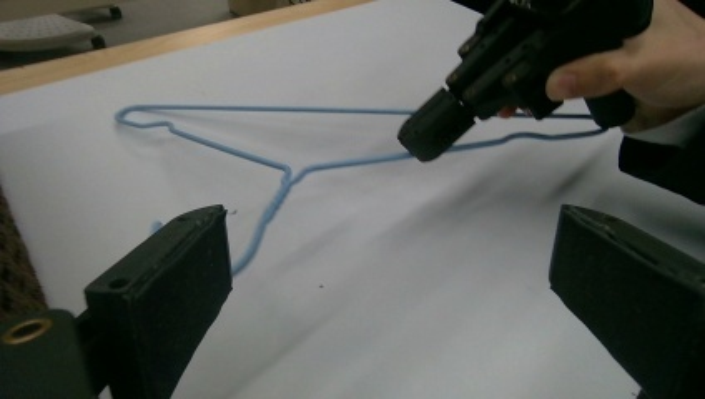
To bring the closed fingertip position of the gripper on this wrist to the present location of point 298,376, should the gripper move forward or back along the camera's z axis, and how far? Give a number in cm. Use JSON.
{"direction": "forward", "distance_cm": 7.5}

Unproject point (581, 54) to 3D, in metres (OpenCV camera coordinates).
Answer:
(0.109, -0.069, 0.170)

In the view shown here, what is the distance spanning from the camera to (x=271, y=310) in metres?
0.211

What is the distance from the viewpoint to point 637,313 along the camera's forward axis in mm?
69

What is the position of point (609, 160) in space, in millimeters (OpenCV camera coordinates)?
(235, -36, 328)

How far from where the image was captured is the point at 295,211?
263mm

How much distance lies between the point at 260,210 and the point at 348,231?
66 mm

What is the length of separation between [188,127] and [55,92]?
0.465ft

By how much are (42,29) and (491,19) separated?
6.095 ft

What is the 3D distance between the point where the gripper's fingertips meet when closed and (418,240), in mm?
147

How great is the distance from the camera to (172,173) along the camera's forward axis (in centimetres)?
28.0

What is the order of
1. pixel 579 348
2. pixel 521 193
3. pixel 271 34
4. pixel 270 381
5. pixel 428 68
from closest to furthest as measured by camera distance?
pixel 270 381, pixel 579 348, pixel 521 193, pixel 428 68, pixel 271 34

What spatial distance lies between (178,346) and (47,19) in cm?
198.4

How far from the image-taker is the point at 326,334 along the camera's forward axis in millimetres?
204

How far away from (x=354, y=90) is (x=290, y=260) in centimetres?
21.6

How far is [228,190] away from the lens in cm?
27.3

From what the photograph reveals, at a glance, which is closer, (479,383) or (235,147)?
(479,383)

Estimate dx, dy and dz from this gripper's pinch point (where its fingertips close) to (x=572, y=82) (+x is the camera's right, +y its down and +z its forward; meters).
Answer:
(0.095, -0.063, 0.057)

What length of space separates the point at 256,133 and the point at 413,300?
198mm

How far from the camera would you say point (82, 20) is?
5.565 ft

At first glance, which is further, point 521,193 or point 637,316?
point 521,193

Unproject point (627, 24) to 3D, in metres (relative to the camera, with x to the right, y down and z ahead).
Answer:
(0.125, -0.080, 0.163)

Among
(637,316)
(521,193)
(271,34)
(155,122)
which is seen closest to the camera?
(637,316)

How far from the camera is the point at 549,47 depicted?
0.554ft

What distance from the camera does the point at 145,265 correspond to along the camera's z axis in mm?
65

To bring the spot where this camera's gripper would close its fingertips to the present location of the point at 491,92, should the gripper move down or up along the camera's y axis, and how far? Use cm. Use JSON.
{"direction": "up", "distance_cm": 6.4}

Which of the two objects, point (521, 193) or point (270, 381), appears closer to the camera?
point (270, 381)
